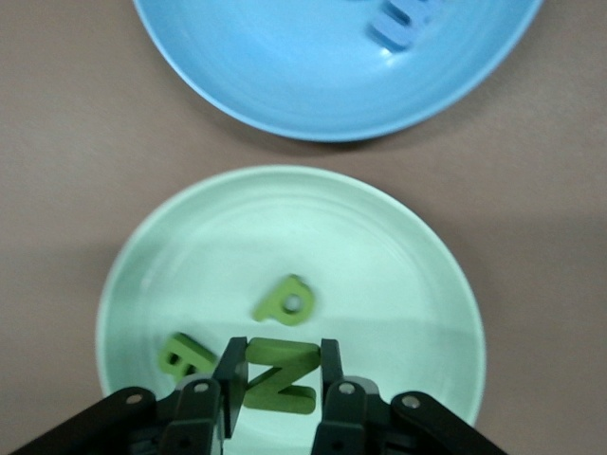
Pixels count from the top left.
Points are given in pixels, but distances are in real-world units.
the point at (x=496, y=303)–the point at (x=229, y=328) distance: 148 mm
distance the point at (x=534, y=414) to the point at (x=449, y=147): 155 mm
the point at (x=14, y=176) depth from viewpoint: 214 mm
